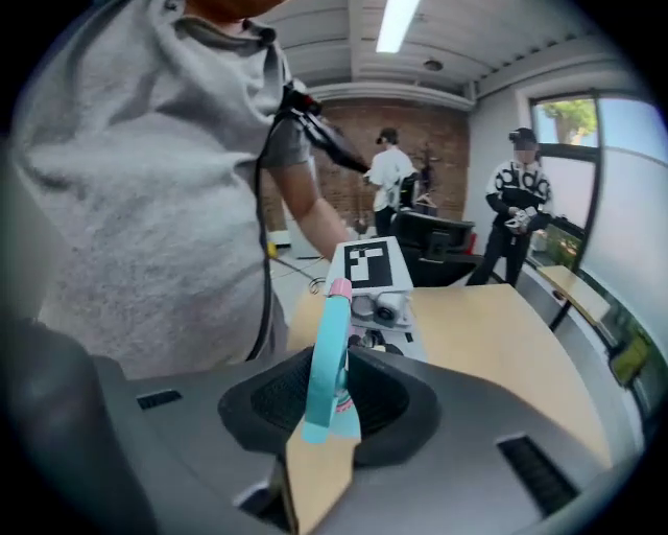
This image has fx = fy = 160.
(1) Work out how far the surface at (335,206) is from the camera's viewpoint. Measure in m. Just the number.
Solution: 2.788
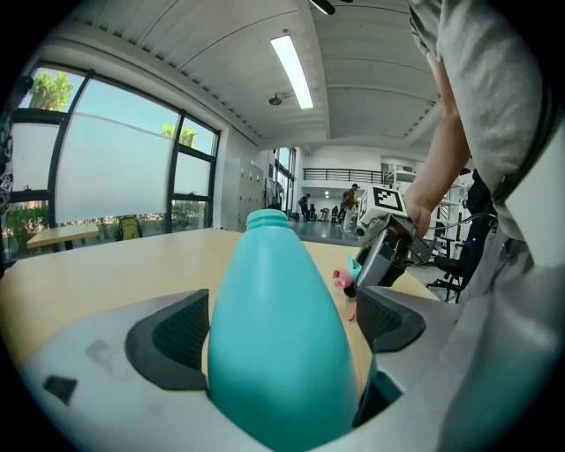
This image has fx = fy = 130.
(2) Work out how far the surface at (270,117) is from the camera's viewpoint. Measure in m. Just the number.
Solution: 2.501
